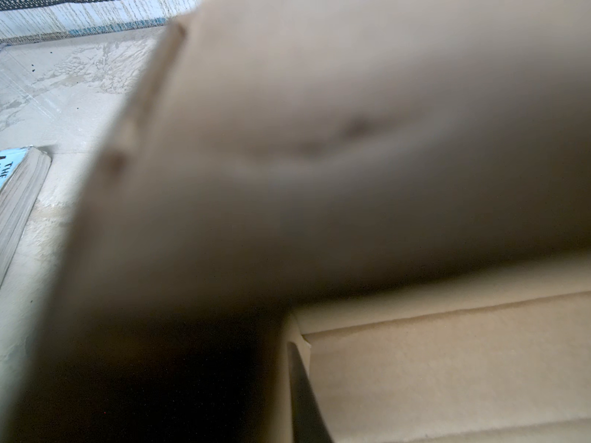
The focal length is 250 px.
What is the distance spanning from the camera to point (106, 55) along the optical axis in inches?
11.44

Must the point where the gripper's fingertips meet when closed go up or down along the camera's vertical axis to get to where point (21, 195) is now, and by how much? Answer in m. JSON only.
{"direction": "up", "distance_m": 0.069}

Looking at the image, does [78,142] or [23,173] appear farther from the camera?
[78,142]

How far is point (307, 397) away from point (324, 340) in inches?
3.70

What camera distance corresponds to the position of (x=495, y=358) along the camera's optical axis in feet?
0.48

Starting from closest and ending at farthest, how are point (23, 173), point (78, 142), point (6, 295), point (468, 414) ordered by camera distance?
point (468, 414) < point (6, 295) < point (23, 173) < point (78, 142)

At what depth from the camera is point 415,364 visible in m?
0.15

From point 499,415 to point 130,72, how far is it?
1.355 feet

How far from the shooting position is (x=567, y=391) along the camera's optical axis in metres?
0.14

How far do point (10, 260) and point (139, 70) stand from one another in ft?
0.72

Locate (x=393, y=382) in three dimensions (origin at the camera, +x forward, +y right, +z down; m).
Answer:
(0.147, 0.055, 0.084)

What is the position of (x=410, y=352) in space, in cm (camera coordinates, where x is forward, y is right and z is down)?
(15.1, 6.6, 7.1)

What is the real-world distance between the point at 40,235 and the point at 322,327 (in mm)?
246

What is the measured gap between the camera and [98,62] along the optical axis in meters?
0.29

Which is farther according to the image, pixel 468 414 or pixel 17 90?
pixel 17 90

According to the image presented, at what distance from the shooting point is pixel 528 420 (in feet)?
0.44

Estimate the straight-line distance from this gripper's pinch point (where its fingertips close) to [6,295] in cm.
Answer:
23.7

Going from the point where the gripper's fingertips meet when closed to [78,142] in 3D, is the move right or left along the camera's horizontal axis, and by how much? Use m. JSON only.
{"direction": "left", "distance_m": 0.217}

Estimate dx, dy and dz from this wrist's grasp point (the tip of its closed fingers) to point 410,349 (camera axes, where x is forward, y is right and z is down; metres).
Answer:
(0.057, 0.075, 0.022)

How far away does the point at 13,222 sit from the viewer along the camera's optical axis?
0.638 ft

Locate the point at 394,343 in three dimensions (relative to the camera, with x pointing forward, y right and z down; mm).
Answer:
(154, 58, 67)

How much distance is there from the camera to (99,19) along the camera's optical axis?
0.32m

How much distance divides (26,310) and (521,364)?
326 millimetres

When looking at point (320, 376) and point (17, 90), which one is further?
point (17, 90)

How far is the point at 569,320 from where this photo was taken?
0.15 m

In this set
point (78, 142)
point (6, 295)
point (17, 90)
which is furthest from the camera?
point (17, 90)
